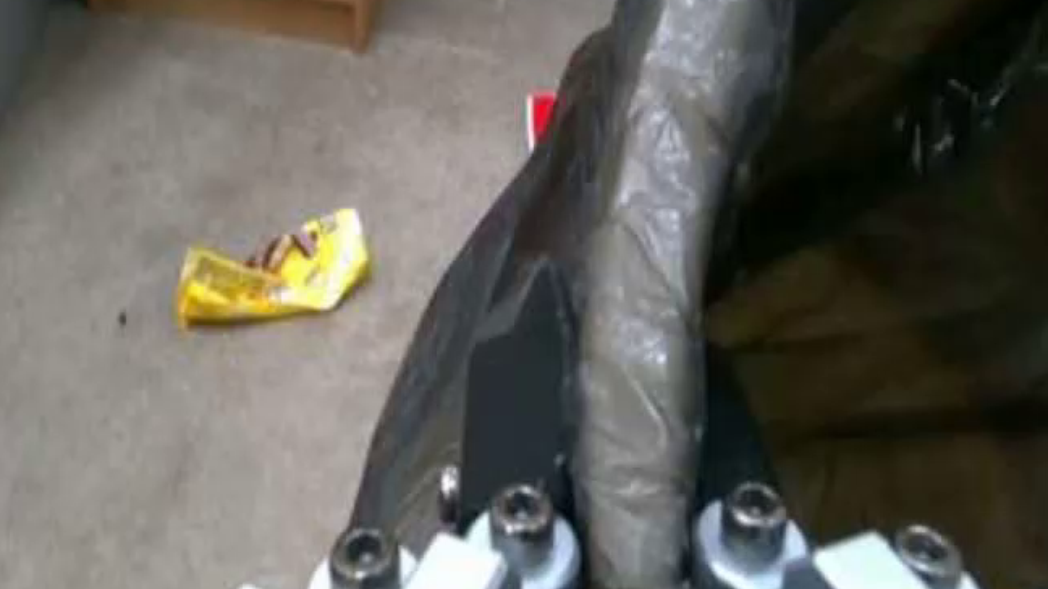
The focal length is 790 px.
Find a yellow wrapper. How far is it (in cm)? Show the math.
Pixel: (220, 287)
Edge pixels: (176, 300), (366, 252)
Size in the image = √((366 − 176)² + (300 − 252)²) = 196 px
Actual size ≈ 18.2 cm
Depth = focal length × actual size / size in the image = 790 × 18.2 / 196 = 73.4 cm
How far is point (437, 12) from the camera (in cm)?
121.3
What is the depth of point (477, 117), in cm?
103.9
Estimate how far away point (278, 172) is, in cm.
91.3
